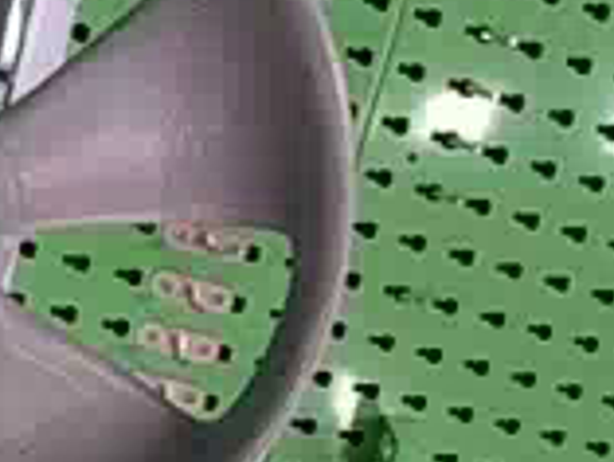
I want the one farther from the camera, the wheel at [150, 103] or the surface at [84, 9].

The surface at [84, 9] sits farther back.

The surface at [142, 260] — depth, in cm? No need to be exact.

That's 78cm.

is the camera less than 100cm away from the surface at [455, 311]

yes

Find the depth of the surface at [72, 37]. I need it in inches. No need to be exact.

It's roughly 29in from the lens.

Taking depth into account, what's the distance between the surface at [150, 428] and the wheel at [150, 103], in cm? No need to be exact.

That's roughly 12cm.

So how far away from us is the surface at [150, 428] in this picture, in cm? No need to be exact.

Roughly 30cm from the viewpoint.

